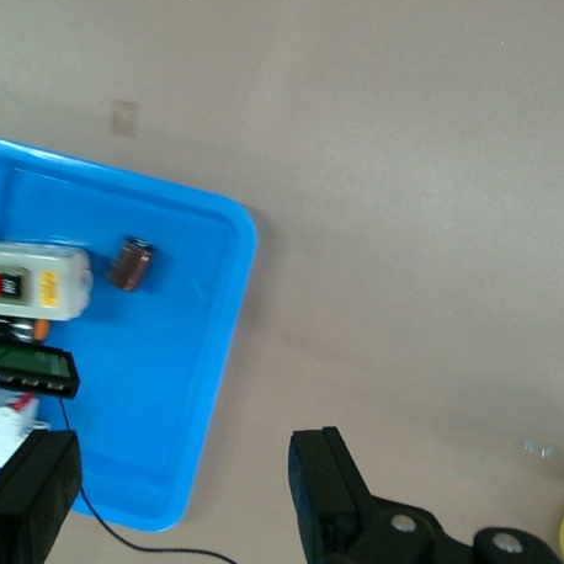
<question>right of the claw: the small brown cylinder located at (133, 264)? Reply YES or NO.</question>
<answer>NO</answer>
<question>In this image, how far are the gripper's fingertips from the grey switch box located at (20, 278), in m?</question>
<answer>roughly 0.283 metres</answer>
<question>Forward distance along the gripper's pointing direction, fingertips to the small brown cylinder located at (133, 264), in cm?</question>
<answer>roughly 25.5 centimetres</answer>
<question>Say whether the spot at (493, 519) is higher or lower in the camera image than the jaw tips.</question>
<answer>lower</answer>
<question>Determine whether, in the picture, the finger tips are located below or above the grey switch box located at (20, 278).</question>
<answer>below</answer>
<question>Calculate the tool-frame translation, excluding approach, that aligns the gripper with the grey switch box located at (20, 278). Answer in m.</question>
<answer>0.153 metres left, then 0.037 metres up</answer>
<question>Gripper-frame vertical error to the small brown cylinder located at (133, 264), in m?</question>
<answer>0.048 metres up</answer>
